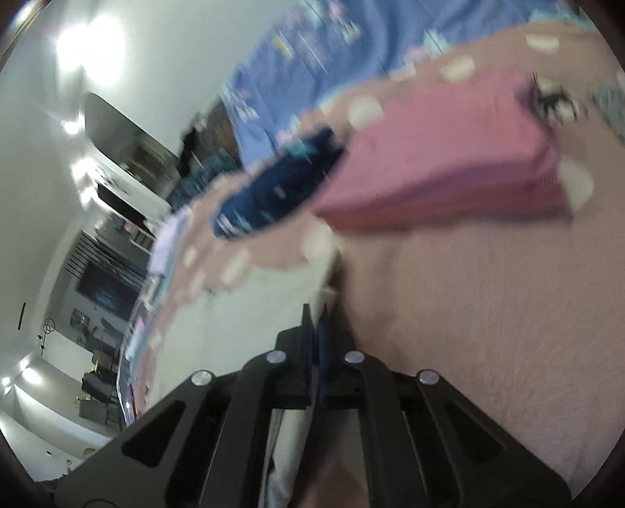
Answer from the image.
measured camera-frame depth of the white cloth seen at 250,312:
0.245 metres
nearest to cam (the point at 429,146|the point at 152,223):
The point at 429,146
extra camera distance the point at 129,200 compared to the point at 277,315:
2.548 metres
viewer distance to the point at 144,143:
2.996 metres
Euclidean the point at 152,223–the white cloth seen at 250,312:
3.502 metres
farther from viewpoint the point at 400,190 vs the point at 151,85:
The point at 151,85
